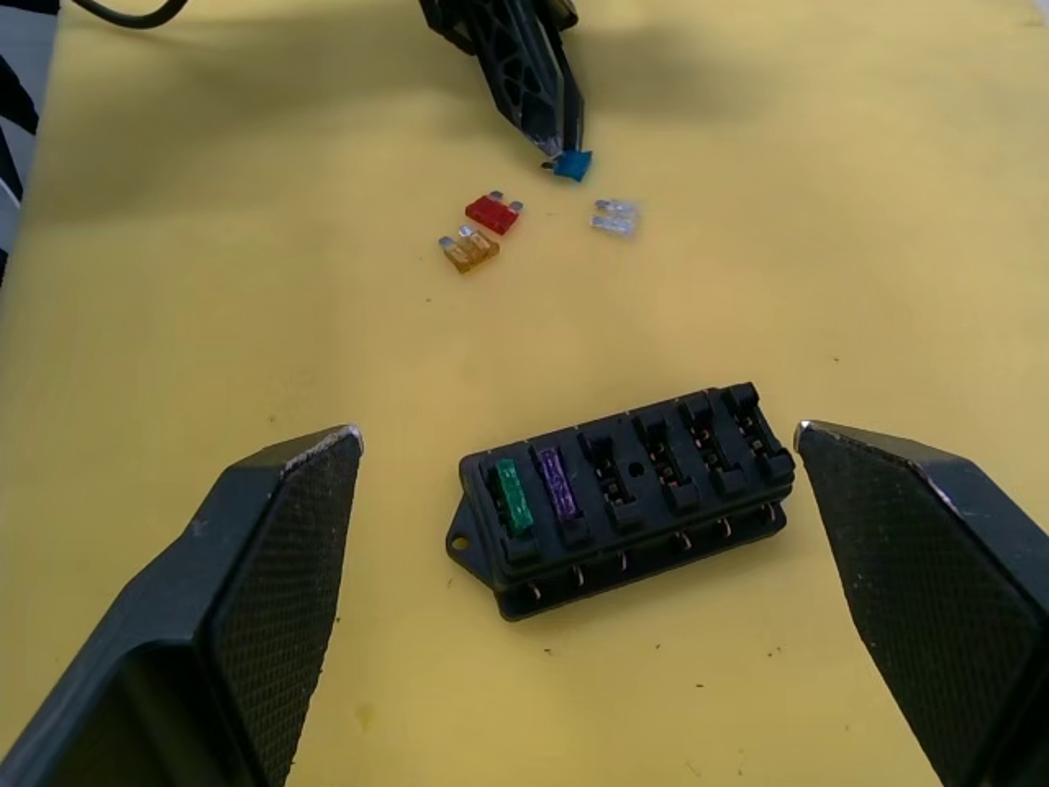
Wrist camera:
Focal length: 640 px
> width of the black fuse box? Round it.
Approximately 2 in.
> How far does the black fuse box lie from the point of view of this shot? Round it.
Approximately 7 in.
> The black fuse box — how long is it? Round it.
Approximately 4 in.
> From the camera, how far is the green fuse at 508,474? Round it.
Approximately 7 in.
